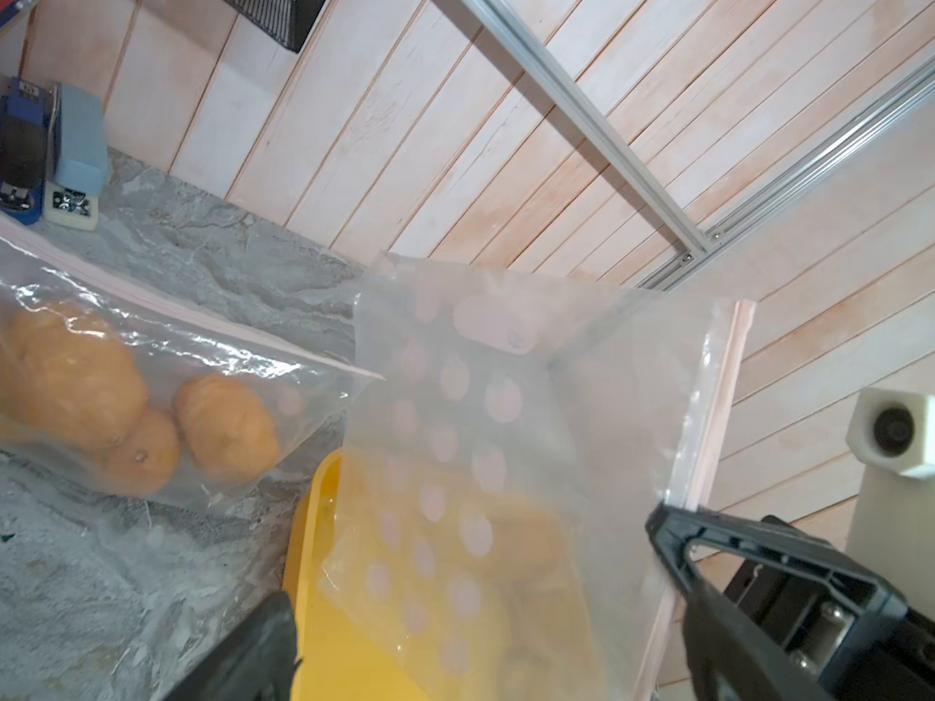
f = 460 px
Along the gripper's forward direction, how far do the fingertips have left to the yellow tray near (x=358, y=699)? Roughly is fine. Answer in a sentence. Counting only the direction the gripper points, the yellow tray near (x=358, y=699) is ahead of the jaw tips by 6 in.
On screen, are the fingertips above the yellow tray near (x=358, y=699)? Yes.
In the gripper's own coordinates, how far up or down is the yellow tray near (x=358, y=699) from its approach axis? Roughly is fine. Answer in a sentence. The up/down move of the end effector in its own frame that lines it up with the yellow tray near (x=358, y=699) is 13 in down.
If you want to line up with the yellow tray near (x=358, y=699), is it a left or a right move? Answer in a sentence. Relative to my fingers, the yellow tray near (x=358, y=699) is on my left.
